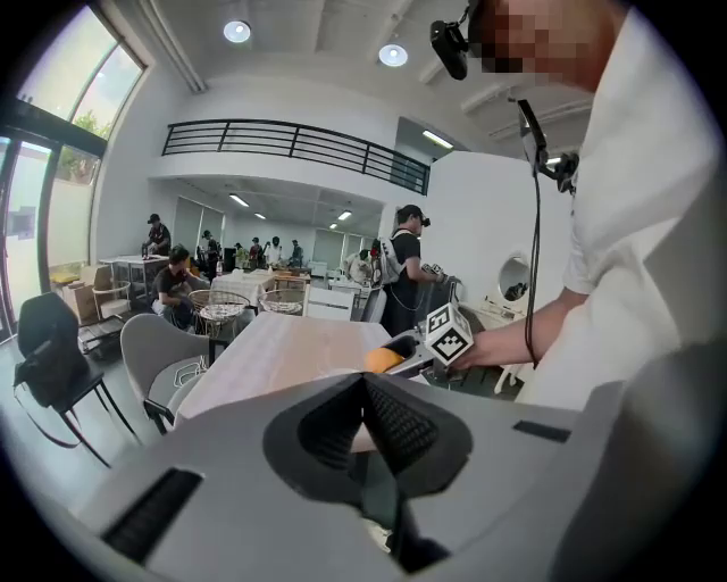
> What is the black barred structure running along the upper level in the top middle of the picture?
A balcony railing.
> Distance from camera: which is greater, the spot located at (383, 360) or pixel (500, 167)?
Pixel (500, 167).
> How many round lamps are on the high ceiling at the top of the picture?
There are two round ceiling lamps.
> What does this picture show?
A fisheye view over a gripper shows a person in a white shirt working at a table with a hand-held tool bearing a marker cube, in a large white room where other people are standing and sitting among tables and chairs.
